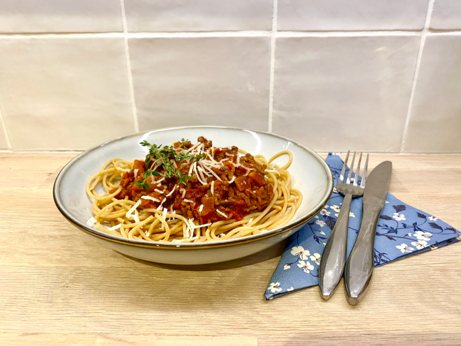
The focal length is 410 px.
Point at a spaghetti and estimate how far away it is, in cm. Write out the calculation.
Position in the image: (192, 194)
Opposite edges: (91, 197), (298, 190)
Size in pixels = sqrt((298 - 91)**2 + (197 - 190)**2) = 207 px
True size ~ 19.4 cm
Distance from the camera = focal length * true size / size in pixels = 410 * 19.4 / 207 = 38.4 cm
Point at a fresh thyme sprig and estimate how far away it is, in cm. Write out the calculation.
Position in the image: (165, 162)
Opposite edges: (146, 166), (206, 155)
Size in pixels = sqrt((206 - 146)**2 + (166 - 155)**2) = 61 px
True size ~ 5.8 cm
Distance from the camera = focal length * true size / size in pixels = 410 * 5.8 / 61 = 39.0 cm
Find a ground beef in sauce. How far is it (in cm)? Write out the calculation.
Position in the image: (201, 194)
Opposite edges: (112, 190), (272, 187)
Size in pixels = sqrt((272 - 112)**2 + (190 - 187)**2) = 160 px
True size ~ 15.0 cm
Distance from the camera = focal length * true size / size in pixels = 410 * 15.0 / 160 = 38.4 cm
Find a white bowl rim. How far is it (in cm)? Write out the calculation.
Position in the image: (189, 245)
Opposite edges: (55, 203), (329, 196)
Size in pixels = sqrt((329 - 55)**2 + (203 - 196)**2) = 274 px
True size ~ 19.7 cm
Distance from the camera = focal length * true size / size in pixels = 410 * 19.7 / 274 = 29.5 cm
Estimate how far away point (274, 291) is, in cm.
30.4
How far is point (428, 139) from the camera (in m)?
0.529
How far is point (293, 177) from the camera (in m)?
0.427
